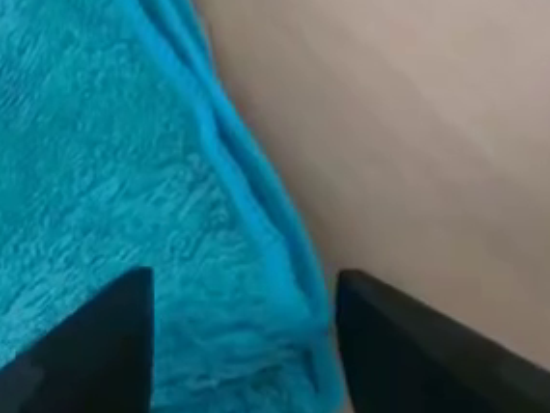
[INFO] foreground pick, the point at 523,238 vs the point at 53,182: the point at 523,238
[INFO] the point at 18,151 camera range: 148mm
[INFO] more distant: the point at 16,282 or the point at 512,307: the point at 16,282
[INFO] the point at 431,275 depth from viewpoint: 127mm
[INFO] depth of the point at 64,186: 142mm
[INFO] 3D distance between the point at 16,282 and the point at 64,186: 26mm
